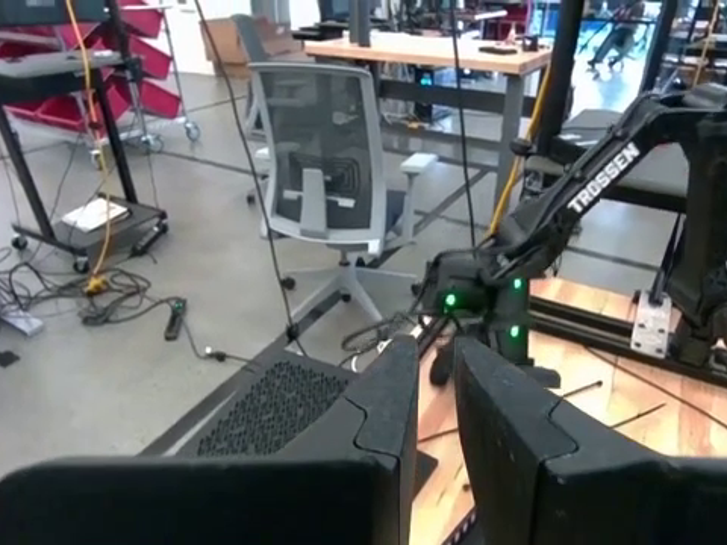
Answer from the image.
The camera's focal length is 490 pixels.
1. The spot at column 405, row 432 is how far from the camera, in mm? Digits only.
64
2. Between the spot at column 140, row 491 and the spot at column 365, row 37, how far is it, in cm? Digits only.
321.9
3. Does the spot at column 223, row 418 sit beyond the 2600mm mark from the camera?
no
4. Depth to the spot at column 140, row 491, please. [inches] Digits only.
1.4
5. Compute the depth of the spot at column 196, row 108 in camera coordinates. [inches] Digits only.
210.7
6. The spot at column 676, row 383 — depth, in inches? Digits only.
27.5
